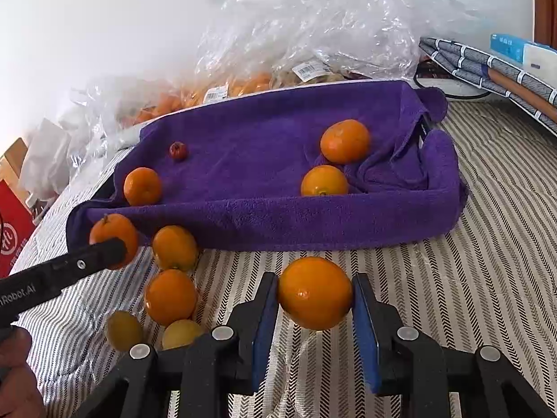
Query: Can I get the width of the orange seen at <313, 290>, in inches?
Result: I'd say 1.2in.
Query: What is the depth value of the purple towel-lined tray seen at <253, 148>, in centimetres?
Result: About 28.1cm.
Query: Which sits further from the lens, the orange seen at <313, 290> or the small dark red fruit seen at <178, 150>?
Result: The small dark red fruit, I'd say.
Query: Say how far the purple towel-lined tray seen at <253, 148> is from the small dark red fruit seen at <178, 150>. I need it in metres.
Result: Close to 0.092m.
